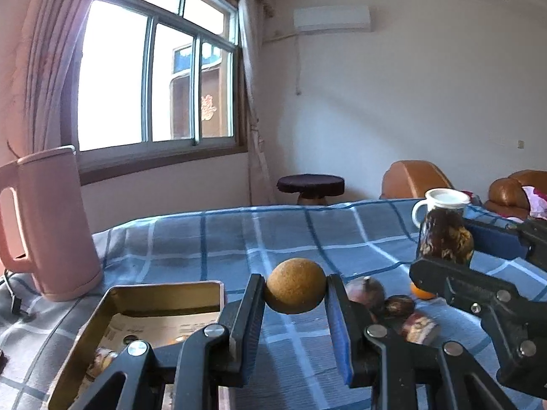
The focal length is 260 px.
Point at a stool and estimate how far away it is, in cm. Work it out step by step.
Position in the image: (311, 187)
Endpoints: (278, 189), (344, 189)
Span in the image = 344 - 278 = 66 px
Real span ~ 58.3 cm
Depth = focal length * real span / span in the image = 260 * 58.3 / 66 = 229.7 cm
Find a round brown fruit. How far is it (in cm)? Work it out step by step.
Position in the image: (295, 288)
Endpoints: (266, 285), (326, 285)
Span in the image = 326 - 266 = 60 px
Real span ~ 2.6 cm
Depth = focal length * real span / span in the image = 260 * 2.6 / 60 = 11.3 cm
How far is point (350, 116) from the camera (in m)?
2.452
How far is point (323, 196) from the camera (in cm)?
228.2
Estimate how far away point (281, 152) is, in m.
2.762
